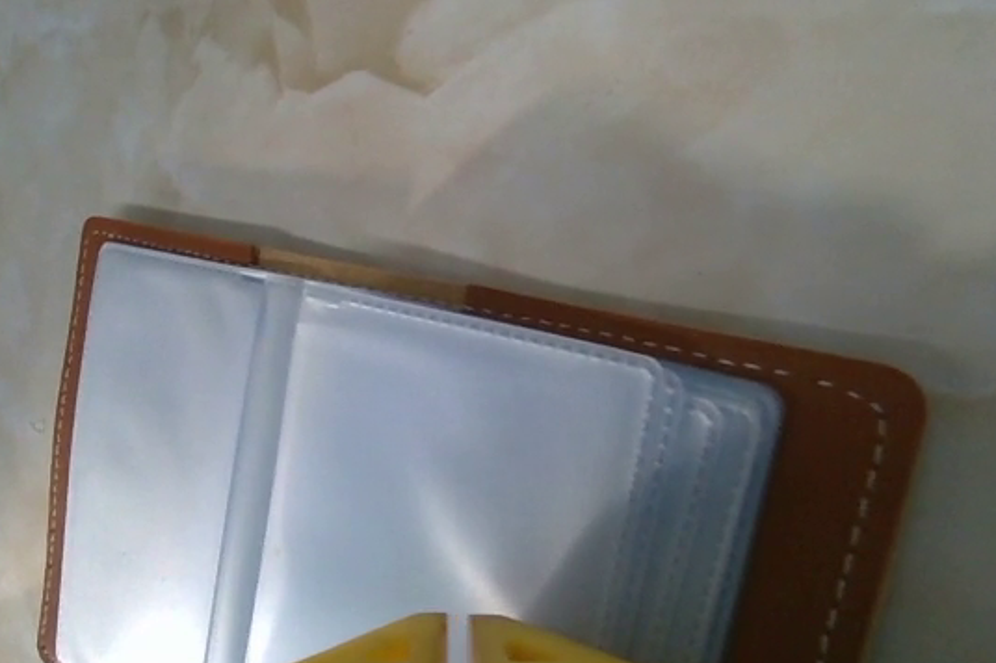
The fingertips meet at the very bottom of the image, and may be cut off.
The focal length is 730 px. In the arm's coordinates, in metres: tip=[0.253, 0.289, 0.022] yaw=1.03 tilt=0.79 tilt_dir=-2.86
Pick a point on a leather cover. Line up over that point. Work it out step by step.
Leather cover: pixel (820, 558)
Going straight down, the gripper lands at: (511, 629)
Gap right in the picture ≈ 0.040 m
Gap up in the picture ≈ 0.015 m
Picture right, in the arm's axes = (cos(yaw), sin(yaw)) = (cos(1.03), sin(1.03)) = (0.515, 0.857)
Picture up, in the arm's axes = (-sin(yaw), cos(yaw)) = (-0.857, 0.515)
Move = gap right × picture right + gap up × picture up = 0.040 × (0.515, 0.857) + 0.015 × (-0.857, 0.515) = (0.008, 0.042) m
Goal = tip + move = (0.253, 0.289) + (0.008, 0.042) = (0.261, 0.331) m
Length of the move = √(0.008² + 0.042²) = 0.043 m
Lined up to begin with (within 0.02 m)? 0.043 ≥ 0.02, so no
